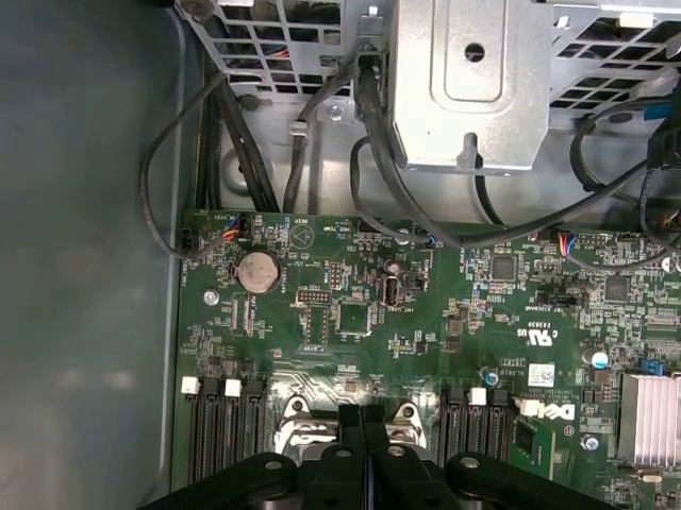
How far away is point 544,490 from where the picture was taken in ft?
0.301

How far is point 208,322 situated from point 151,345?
0.099ft

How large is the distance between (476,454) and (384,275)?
0.370 ft

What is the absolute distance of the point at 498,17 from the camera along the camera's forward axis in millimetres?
130

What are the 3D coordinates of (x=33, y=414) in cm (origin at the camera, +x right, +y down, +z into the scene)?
(-8.5, 4.3, 11.7)

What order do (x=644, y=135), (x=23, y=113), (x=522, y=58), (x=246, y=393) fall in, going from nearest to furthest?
(x=23, y=113), (x=522, y=58), (x=246, y=393), (x=644, y=135)

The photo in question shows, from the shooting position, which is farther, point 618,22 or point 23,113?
point 618,22

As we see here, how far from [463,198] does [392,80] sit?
0.349 ft

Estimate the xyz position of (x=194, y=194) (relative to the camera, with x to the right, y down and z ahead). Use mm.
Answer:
(-76, -34, 222)

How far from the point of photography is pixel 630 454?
20.4 centimetres

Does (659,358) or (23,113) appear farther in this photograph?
(659,358)

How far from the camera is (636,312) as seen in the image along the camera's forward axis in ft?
0.693

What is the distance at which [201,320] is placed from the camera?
0.698 feet

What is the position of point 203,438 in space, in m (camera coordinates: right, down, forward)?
(-0.067, 0.090, 0.210)

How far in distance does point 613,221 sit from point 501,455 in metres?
0.136

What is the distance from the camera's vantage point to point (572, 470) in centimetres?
21.2

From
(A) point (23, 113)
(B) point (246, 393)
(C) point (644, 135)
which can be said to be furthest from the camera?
(C) point (644, 135)

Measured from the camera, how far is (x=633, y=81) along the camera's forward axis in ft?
0.595

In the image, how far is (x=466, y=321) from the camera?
0.212m

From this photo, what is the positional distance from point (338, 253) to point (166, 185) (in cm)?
8.8

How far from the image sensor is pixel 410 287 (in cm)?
20.6

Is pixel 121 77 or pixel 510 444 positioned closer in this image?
pixel 121 77

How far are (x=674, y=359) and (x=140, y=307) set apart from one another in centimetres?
25.8
